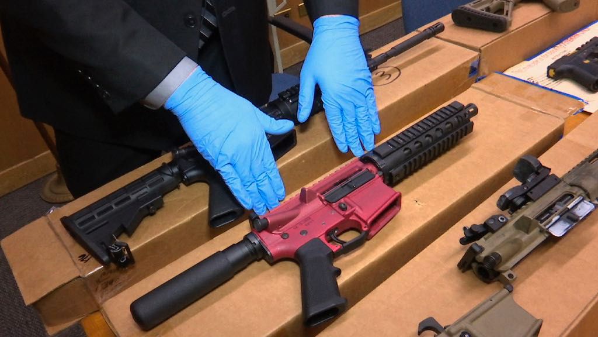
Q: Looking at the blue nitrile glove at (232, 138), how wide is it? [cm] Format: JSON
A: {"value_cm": 10.6}
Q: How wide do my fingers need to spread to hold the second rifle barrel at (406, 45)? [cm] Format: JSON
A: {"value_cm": 1.7}
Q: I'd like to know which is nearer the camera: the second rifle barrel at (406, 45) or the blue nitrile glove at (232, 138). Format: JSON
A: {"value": "blue nitrile glove"}
